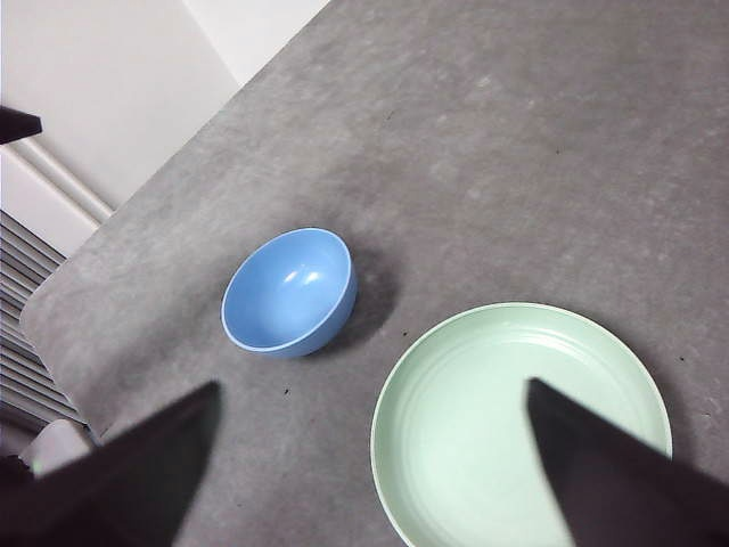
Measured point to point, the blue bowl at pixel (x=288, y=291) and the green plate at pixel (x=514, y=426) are 261 millimeters apart.
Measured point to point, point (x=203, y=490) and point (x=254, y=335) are 139 millimeters apart.
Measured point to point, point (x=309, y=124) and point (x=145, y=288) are 309 millimeters apart.
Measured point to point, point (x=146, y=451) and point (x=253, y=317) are 424 millimeters apart.
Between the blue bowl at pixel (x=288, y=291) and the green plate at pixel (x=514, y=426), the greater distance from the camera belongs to the blue bowl.
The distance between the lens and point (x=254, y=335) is 486 millimeters.
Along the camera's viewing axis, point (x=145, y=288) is 647 millimeters out.
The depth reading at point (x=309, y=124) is 719 millimeters.
